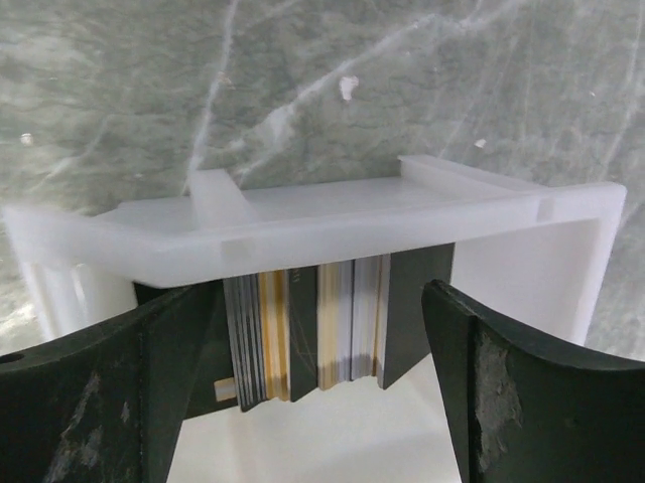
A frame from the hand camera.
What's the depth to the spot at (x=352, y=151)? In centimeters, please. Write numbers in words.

Seventeen centimetres

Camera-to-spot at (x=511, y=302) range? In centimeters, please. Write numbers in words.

Eighteen centimetres

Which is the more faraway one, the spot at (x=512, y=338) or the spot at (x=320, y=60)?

The spot at (x=320, y=60)

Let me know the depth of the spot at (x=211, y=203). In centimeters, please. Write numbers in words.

Twelve centimetres

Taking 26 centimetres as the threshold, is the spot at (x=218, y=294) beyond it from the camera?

Nope

